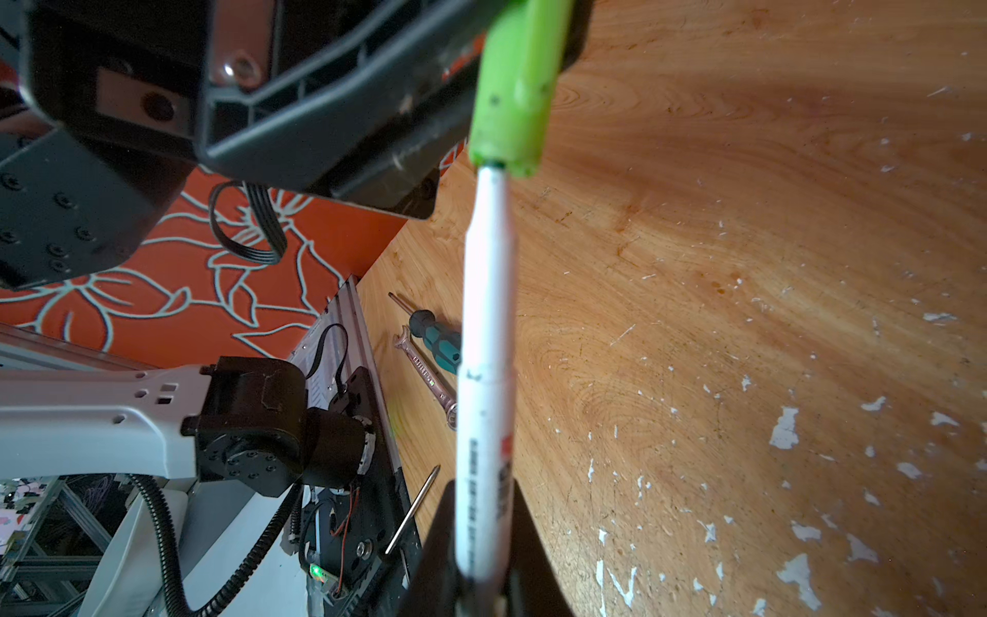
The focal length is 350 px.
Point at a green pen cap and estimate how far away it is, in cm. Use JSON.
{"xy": [514, 90], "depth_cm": 4.5}
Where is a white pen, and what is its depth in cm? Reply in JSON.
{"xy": [489, 320], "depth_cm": 5.4}
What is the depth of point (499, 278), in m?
0.05
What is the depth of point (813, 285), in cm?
18.2
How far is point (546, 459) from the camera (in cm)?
23.4
